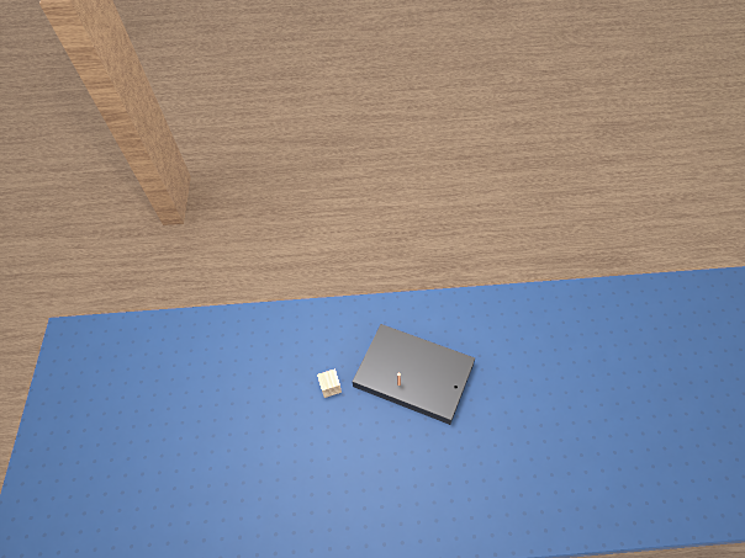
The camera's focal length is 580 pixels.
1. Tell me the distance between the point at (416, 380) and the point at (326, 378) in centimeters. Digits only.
16.5
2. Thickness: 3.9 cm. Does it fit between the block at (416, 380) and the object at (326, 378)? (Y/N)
N
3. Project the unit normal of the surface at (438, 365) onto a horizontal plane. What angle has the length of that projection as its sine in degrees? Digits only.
0
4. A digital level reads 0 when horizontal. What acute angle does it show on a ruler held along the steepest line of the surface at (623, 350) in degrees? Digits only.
0
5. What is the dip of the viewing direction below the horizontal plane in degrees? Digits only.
56
